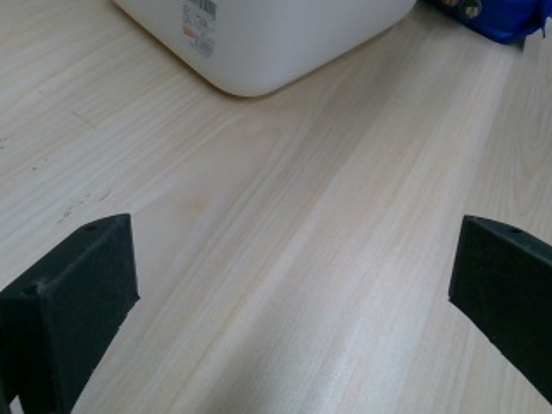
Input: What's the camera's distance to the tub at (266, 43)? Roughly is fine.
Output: 21cm
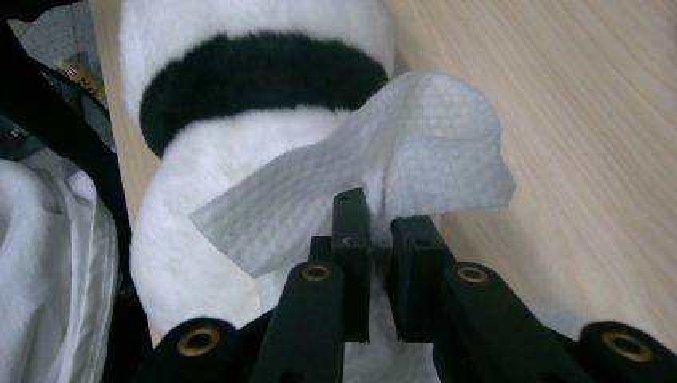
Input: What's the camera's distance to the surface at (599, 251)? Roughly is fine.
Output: 19cm
